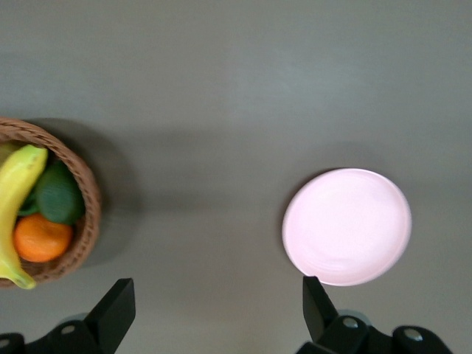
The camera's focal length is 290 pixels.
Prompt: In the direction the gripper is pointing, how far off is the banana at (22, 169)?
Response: approx. 20.3 cm

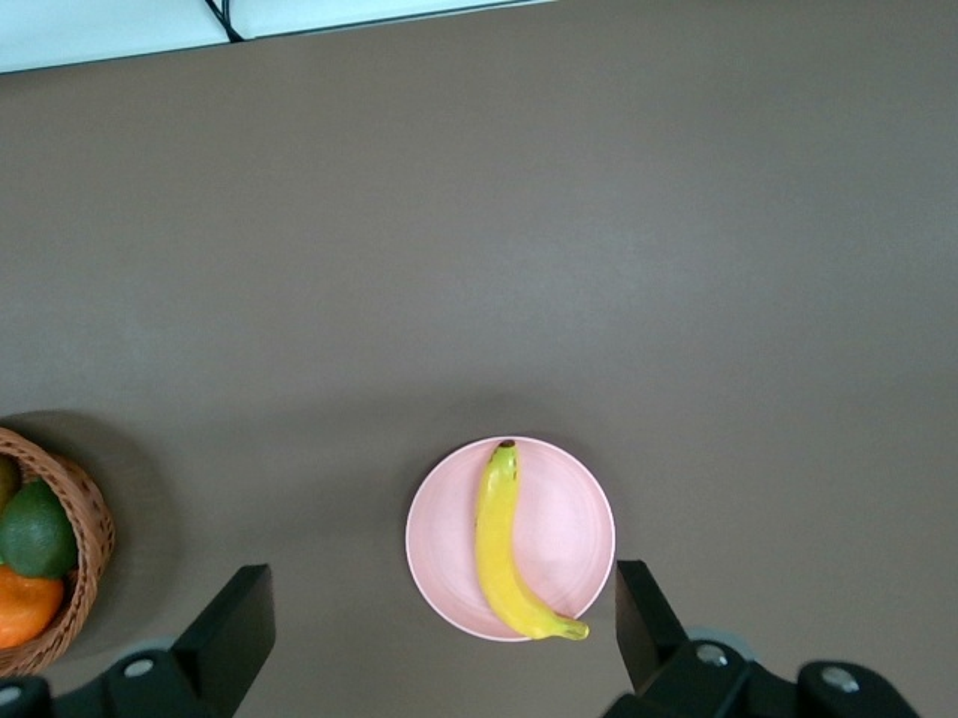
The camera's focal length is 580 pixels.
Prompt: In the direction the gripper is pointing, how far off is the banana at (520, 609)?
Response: approx. 34.5 cm

